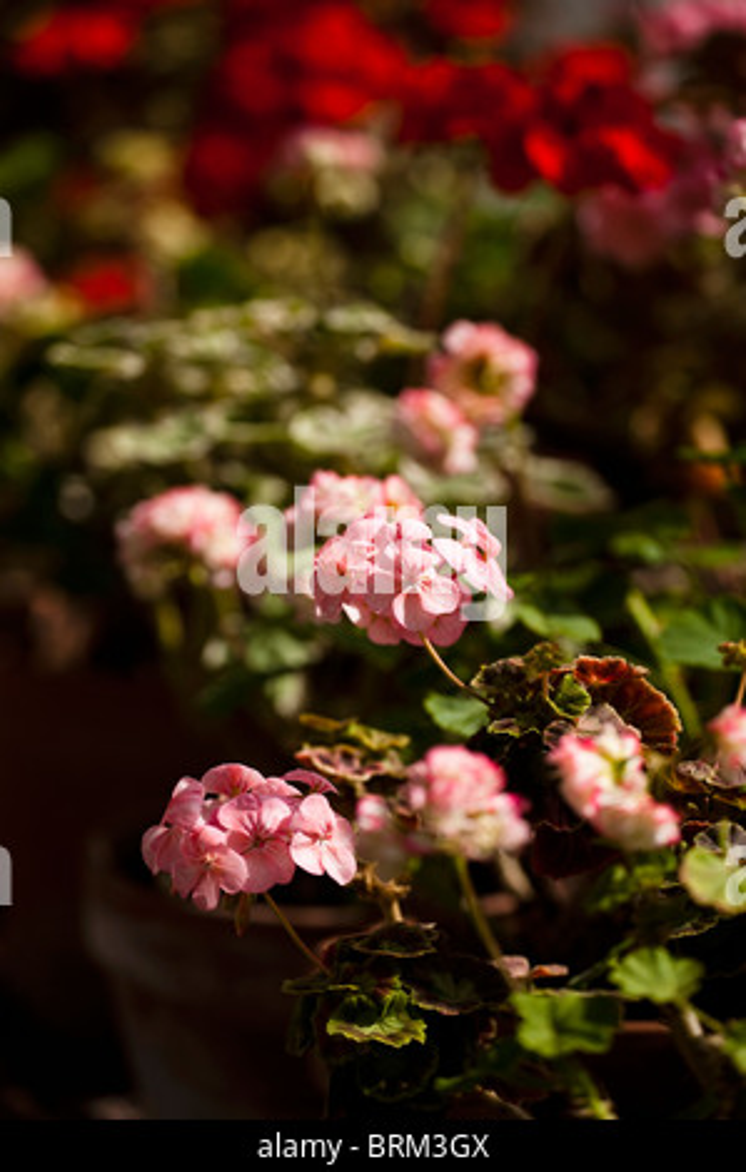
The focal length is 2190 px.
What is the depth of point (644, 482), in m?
1.722
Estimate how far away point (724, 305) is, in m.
1.754
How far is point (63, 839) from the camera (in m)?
1.748
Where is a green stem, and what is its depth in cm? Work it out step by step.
Position in the image: (662, 664)
Endpoints: (632, 592), (699, 736)
Size in the image = √((699 − 632)² + (736 − 592)²) = 159 px
Actual size ≈ 9.0 cm
Distance from the camera = focal length × actual size / size in the image = 2190 × 9.0 / 159 = 124.0 cm
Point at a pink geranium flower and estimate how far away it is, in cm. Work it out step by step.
Position in the image: (248, 834)
Endpoints: (143, 844), (350, 826)
Size in the image = √((350 − 143)² + (844 − 826)²) = 208 px
Actual size ≈ 9.6 cm
Distance from the camera = focal length × actual size / size in the image = 2190 × 9.6 / 208 = 101.1 cm
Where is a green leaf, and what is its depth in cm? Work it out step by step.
Position in the image: (567, 1023)
Endpoints: (520, 1021), (617, 1023)
Size in the image = √((617 − 520)² + (1023 − 1021)²) = 97 px
Actual size ≈ 4.3 cm
Distance from the camera = focal length × actual size / size in the image = 2190 × 4.3 / 97 = 97.1 cm
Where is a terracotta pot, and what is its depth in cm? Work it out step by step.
Position in the image: (205, 998)
Endpoints: (91, 846), (298, 1118)
Size in the image = √((298 − 91)² + (1118 − 846)²) = 342 px
Actual size ≈ 21.5 cm
Distance from the camera = focal length × actual size / size in the image = 2190 × 21.5 / 342 = 137.7 cm
